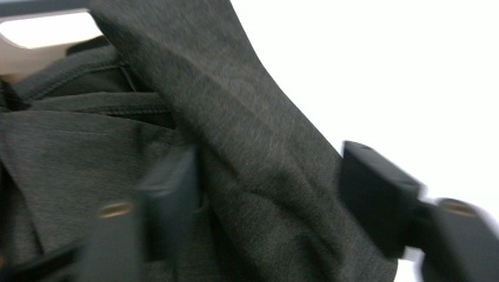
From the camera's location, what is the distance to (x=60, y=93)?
16.9 centimetres

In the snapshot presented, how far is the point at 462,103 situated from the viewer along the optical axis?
30.4cm

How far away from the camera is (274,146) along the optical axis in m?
0.100

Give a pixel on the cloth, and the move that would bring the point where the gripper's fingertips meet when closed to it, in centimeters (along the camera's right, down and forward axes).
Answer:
[247,146], offset (-1.0, -0.6, -1.6)

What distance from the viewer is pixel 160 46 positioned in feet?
0.319

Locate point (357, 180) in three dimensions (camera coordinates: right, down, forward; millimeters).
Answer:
(36, 13, 86)

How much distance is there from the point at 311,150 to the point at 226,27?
0.070 meters

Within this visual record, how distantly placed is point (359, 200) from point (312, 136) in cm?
4.2

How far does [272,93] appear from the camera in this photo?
119mm

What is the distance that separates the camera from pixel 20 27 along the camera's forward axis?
16.7 cm

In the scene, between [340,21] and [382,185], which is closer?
[382,185]

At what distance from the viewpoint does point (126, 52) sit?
0.099 meters

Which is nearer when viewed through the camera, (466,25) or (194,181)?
(194,181)

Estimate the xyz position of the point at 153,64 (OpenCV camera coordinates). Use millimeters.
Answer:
(-36, -29, 97)

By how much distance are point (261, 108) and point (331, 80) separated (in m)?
0.201

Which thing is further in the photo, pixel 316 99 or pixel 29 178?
pixel 316 99

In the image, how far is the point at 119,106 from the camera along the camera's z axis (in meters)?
0.159

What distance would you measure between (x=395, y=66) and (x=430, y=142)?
97 mm
